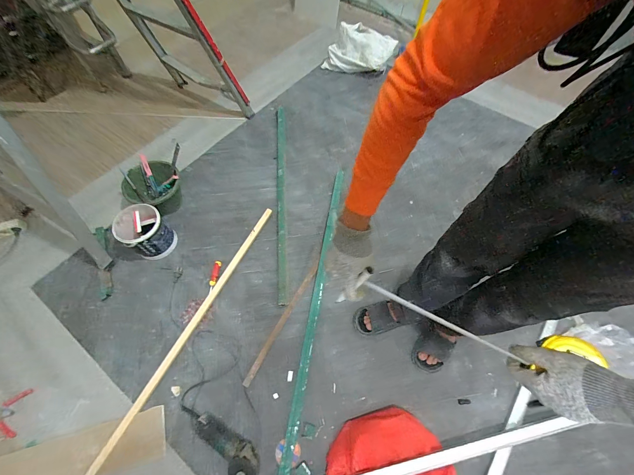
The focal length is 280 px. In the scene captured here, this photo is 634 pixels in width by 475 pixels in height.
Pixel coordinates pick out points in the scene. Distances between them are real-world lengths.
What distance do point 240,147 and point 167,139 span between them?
40.9cm

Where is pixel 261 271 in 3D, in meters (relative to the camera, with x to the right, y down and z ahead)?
(-0.256, 0.158, 1.272)

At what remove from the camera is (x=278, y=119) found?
1763 mm

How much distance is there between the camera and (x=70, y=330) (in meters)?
1.162

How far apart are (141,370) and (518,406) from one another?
56.03 inches

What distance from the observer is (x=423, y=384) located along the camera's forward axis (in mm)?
1063

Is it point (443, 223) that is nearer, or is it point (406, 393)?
point (406, 393)

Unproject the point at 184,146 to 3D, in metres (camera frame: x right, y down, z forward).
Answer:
(-0.775, -0.533, 1.617)

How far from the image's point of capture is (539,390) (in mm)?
401

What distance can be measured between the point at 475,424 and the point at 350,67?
6.828 ft

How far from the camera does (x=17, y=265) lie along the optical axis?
130.4 cm

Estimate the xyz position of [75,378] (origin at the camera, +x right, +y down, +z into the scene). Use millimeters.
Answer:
(-932, 545, 1069)

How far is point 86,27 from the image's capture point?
1809mm

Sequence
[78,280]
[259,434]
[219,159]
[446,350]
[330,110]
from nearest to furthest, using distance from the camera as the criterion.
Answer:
1. [259,434]
2. [446,350]
3. [78,280]
4. [219,159]
5. [330,110]

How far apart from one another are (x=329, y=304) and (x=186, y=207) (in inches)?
35.14

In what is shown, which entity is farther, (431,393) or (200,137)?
(200,137)

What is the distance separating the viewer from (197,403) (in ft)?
3.284

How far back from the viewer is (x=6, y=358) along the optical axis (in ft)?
3.539

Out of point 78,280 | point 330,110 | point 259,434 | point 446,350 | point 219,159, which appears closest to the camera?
point 259,434

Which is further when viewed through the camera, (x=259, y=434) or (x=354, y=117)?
(x=354, y=117)

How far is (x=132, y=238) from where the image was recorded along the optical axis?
3.752 ft

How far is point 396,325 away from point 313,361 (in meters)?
0.364

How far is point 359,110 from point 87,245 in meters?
1.576
